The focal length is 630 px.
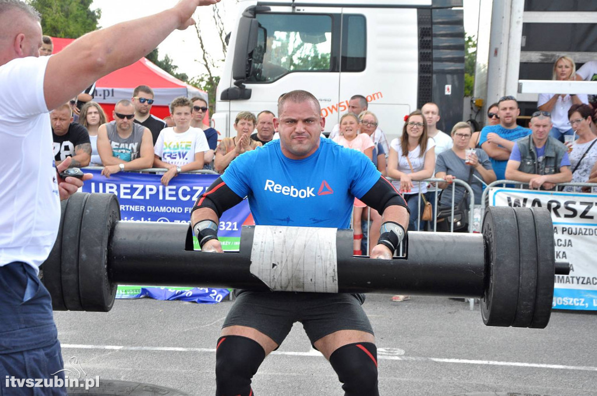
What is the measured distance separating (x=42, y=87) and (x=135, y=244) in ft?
4.42

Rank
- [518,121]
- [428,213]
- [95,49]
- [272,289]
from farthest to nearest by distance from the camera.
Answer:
[518,121] → [428,213] → [272,289] → [95,49]

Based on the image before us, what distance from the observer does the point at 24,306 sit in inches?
83.9

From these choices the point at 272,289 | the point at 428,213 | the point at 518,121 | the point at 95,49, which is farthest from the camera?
the point at 518,121

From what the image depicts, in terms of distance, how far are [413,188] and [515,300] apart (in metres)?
4.24

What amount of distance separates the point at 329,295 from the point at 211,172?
3977 mm

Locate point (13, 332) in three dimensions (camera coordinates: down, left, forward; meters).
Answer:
(0.44, 0.94, 2.08)

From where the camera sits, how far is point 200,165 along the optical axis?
7223 mm

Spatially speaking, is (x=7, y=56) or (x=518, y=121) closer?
(x=7, y=56)

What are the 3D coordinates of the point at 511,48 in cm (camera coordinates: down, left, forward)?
(-188, -268, 796)

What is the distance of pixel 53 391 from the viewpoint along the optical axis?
2.18 metres

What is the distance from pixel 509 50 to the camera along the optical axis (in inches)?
314

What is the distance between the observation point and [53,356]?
7.22ft

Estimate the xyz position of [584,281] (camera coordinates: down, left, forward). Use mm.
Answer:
(861, -2934, 6477)

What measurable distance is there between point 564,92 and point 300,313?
392 centimetres

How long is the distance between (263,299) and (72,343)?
2560mm

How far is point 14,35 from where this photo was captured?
2041 mm

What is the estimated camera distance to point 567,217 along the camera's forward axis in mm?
6492

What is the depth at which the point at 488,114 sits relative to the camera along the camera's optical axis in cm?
816

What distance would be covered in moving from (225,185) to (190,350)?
2079 mm

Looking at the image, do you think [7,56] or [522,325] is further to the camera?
[522,325]

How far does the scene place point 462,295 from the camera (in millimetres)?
3107

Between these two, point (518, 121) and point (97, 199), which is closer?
point (97, 199)
